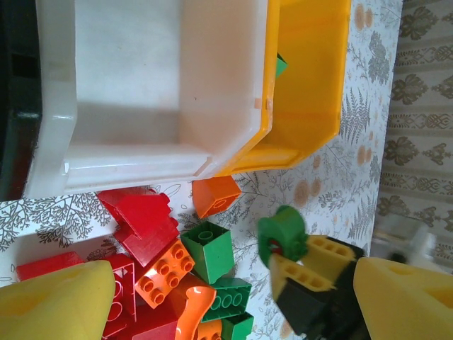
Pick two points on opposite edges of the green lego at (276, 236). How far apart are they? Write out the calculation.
Physical size ≈ 5.0 cm
Opposite edges: (258, 241), (306, 229)
Apparent size = sqrt((306 - 258)^2 + (241 - 229)^2) = 49 px
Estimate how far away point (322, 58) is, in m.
0.261
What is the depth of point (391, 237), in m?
0.184
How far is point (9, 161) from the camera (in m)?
0.107
